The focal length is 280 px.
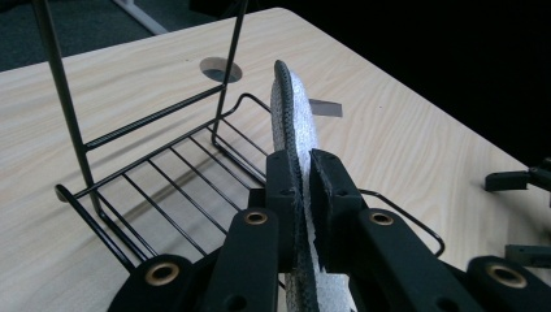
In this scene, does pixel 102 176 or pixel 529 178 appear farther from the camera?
pixel 529 178

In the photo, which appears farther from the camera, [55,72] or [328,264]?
[55,72]

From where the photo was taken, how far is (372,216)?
0.235ft

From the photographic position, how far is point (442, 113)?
0.443 m

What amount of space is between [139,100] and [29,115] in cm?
8.0

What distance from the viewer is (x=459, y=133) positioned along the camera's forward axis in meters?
0.422

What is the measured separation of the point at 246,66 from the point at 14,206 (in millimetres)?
262

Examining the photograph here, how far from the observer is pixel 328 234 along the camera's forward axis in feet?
0.259

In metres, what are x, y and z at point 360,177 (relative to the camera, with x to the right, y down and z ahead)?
(0.087, 0.022, 0.289)

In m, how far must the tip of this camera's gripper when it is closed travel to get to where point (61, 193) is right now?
0.111

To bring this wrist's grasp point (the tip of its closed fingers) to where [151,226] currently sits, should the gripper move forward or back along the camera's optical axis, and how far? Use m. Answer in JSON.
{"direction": "forward", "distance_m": 0.077}

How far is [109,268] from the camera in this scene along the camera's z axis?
167mm

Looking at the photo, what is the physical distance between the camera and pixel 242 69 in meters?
0.347

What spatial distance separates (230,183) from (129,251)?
87mm

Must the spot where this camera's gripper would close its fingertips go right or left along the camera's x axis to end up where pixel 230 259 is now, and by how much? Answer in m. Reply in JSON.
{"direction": "left", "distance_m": 0.019}

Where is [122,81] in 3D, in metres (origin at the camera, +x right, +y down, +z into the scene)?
(-0.147, -0.072, 0.269)

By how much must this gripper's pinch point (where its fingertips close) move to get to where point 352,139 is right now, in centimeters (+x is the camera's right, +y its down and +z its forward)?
(7.9, -2.6, 21.2)

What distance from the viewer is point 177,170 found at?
0.225 metres

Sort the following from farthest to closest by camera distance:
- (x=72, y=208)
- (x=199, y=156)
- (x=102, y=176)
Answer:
(x=199, y=156), (x=102, y=176), (x=72, y=208)

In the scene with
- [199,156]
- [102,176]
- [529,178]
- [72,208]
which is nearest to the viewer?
[72,208]

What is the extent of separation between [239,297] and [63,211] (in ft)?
0.605

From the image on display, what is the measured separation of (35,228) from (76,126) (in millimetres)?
87

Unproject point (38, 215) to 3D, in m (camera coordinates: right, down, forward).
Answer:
(-0.147, 0.036, 0.173)

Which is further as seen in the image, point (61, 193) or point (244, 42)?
point (244, 42)

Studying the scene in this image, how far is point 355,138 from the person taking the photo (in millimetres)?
328

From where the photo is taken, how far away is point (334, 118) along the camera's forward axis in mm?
341

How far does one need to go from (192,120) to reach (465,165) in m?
0.349
